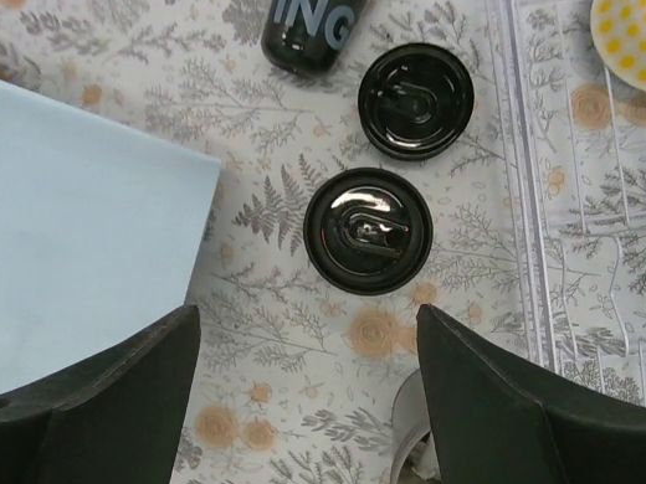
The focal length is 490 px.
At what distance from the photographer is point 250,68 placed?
45.9 cm

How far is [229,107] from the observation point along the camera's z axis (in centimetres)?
46.0

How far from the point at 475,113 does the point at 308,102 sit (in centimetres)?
14.7

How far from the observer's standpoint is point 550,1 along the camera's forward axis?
422mm

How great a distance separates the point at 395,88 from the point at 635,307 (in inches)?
10.46

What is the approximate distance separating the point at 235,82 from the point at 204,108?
38mm

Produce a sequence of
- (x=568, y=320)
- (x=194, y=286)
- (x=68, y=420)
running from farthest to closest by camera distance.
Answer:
(x=194, y=286)
(x=568, y=320)
(x=68, y=420)

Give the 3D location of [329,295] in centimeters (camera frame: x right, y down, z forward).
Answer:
(0.6, 4.9, 43.8)

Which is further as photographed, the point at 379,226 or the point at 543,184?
the point at 543,184

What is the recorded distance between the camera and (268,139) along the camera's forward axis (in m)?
0.45

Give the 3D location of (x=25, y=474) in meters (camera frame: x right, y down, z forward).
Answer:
(-0.037, 0.029, 0.058)

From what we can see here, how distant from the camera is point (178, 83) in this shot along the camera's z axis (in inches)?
18.47

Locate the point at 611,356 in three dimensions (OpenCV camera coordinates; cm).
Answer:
(23.8, 9.5, 40.2)

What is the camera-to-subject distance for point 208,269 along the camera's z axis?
1.496ft

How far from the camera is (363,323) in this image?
0.43m

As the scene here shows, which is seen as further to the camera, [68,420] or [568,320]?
[568,320]

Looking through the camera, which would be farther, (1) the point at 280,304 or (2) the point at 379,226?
(1) the point at 280,304

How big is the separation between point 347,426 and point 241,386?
0.10 m

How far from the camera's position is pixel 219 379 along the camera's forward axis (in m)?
0.45

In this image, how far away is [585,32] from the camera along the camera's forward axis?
416 millimetres

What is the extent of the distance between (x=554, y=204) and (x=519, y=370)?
361 millimetres

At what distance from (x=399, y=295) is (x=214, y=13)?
31.9cm

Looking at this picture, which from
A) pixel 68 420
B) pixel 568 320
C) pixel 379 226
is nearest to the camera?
pixel 68 420
